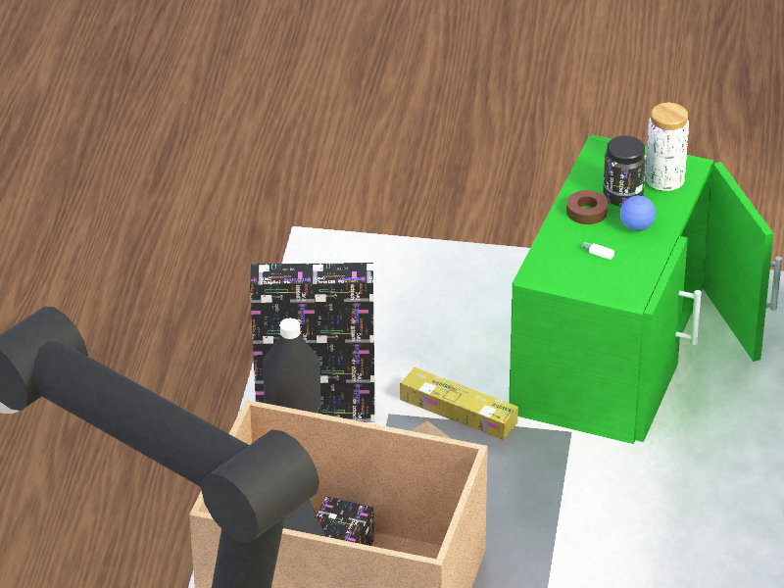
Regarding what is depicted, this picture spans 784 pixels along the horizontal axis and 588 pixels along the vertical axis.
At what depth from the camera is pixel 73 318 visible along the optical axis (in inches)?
234.09

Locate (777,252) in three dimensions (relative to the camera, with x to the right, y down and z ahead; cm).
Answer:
(82.1, -8.9, 610.2)

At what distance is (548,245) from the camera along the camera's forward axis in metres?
4.56

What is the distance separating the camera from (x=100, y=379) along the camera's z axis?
378.5 cm

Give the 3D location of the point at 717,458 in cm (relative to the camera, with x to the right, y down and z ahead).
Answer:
(52.0, 26.2, 457.3)

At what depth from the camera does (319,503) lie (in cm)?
443.8

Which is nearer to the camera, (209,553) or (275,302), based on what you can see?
(209,553)

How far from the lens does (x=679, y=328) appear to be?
4.68 metres

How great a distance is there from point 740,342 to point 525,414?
40.7cm

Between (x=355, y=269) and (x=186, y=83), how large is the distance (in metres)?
2.19

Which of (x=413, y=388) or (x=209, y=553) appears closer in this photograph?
(x=209, y=553)

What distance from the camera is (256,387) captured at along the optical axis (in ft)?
15.07

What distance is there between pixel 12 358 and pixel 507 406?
1049 millimetres

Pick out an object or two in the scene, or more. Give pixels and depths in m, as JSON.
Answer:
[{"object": "plug", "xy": [598, 250], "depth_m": 4.529}]

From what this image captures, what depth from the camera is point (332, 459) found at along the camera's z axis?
14.337 ft

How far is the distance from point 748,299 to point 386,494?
738 mm

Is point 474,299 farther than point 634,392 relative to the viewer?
Yes

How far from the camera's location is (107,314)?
19.545ft
